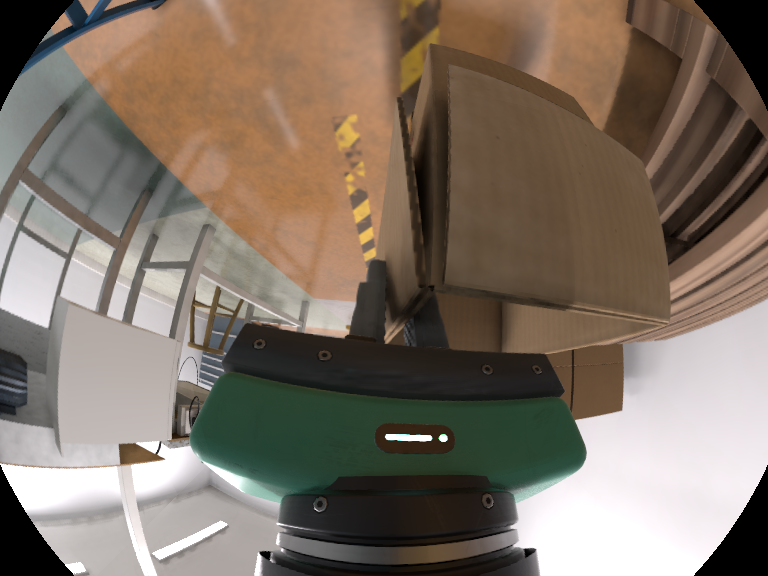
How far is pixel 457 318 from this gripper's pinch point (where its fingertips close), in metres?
0.15

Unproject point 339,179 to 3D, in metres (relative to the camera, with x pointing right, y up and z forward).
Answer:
(-0.097, 0.237, 0.516)

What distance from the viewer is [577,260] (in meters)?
0.07

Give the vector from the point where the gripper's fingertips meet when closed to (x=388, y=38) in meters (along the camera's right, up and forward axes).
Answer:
(-0.001, 0.320, 0.056)

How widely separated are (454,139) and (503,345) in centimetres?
25.8

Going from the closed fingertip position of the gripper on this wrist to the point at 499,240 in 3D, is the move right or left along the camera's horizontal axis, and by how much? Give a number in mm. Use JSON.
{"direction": "right", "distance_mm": 28}

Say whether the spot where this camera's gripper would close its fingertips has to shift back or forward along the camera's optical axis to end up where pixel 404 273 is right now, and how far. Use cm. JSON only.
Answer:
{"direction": "back", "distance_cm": 7.4}

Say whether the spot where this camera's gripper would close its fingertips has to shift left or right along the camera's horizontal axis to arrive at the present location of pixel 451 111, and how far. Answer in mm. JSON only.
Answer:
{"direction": "right", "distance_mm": 19}

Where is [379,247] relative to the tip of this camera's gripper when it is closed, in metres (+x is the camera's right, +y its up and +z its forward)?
(-0.011, 0.028, 0.063)

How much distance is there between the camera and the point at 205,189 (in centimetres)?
54.4

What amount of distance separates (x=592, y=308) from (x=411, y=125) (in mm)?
236

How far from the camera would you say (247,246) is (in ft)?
2.87

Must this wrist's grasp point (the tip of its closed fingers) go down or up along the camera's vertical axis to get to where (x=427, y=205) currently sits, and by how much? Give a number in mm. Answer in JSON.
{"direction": "up", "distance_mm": 21}

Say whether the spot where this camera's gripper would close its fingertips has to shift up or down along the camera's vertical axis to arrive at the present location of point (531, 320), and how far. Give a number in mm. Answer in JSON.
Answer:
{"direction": "down", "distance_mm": 41}

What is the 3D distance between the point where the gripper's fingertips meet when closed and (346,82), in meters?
0.33

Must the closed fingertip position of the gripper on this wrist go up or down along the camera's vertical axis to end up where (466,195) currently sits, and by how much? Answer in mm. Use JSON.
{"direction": "up", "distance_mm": 20}

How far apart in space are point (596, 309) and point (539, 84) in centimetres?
20.1

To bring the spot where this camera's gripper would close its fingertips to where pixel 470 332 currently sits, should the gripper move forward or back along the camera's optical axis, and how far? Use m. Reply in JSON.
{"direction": "forward", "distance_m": 0.114}

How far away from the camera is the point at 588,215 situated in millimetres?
75

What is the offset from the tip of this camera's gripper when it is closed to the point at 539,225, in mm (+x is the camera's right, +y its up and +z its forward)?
(45, 13, -92)
